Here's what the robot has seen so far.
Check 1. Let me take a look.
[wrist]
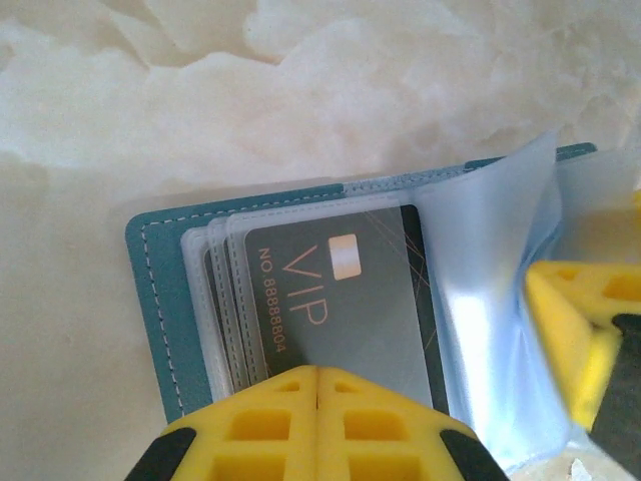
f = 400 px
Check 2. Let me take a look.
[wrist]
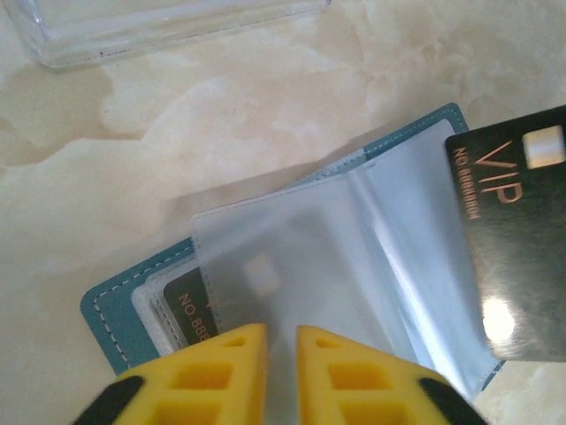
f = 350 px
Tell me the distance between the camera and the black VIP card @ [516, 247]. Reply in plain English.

The photo places the black VIP card @ [516, 247] at a depth of 115 millimetres.

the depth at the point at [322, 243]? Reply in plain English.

The point at [322, 243] sits 108 millimetres from the camera.

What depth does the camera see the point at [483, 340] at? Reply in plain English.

The camera sees the point at [483, 340] at a depth of 130 millimetres.

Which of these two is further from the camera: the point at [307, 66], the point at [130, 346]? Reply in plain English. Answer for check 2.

Of the pair the point at [307, 66] and the point at [130, 346], the one farther out is the point at [307, 66].

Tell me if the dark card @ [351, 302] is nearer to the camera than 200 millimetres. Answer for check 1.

Yes

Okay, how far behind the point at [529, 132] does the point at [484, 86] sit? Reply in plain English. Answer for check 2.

The depth gap between the point at [529, 132] and the farther point at [484, 86] is 69 millimetres.

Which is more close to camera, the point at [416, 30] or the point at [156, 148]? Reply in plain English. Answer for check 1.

For the point at [416, 30] versus the point at [156, 148], closer to the camera is the point at [156, 148].

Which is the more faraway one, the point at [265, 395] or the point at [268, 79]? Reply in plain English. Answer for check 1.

Comparing the point at [268, 79] and the point at [265, 395], the more distant object is the point at [268, 79].

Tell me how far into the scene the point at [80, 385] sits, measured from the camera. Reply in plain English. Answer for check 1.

The camera's distance to the point at [80, 385] comes out to 86 millimetres.

